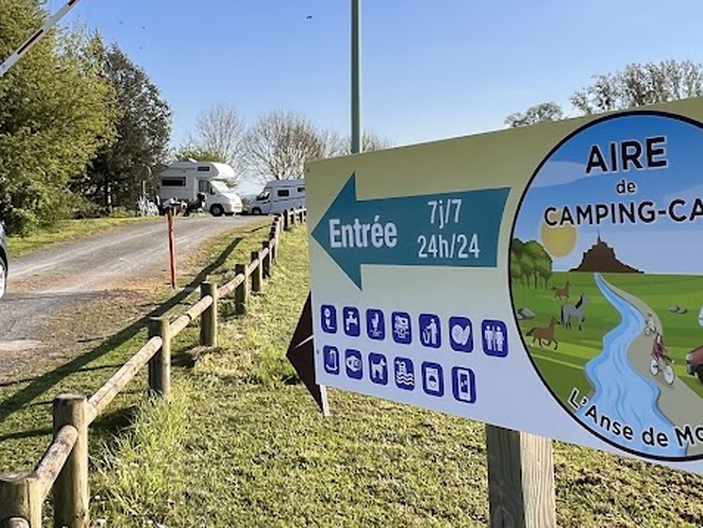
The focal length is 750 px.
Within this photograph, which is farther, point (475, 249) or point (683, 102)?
point (475, 249)

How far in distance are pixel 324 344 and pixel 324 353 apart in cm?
3

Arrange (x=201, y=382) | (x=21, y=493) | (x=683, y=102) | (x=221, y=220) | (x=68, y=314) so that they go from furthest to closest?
(x=221, y=220) > (x=68, y=314) > (x=201, y=382) > (x=21, y=493) > (x=683, y=102)

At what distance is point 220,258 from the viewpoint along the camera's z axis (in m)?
13.8

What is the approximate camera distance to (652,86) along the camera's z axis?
52.1 metres

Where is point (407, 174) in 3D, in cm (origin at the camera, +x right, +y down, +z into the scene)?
(16, -26, 218)

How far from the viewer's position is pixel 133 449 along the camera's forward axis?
410 cm

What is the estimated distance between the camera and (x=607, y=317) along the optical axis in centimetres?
170

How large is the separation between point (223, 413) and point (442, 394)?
3196mm

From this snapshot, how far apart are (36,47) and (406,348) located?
20392 millimetres

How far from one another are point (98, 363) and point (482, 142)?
5052 millimetres

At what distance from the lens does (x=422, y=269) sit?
2122mm

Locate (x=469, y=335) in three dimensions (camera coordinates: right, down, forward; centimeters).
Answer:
(30, 18, 202)

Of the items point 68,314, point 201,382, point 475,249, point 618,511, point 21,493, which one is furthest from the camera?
point 68,314

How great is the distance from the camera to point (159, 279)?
11.5 metres

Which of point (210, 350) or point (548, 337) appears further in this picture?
point (210, 350)

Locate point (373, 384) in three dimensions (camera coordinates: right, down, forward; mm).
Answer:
(61, 360, 2322)

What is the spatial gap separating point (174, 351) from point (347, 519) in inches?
134

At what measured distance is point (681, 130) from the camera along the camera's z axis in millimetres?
1585

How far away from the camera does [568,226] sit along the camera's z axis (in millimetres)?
1750

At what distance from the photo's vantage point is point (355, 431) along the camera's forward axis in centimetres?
479

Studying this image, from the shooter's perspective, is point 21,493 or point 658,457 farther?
point 21,493

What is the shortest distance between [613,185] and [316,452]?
3.10m
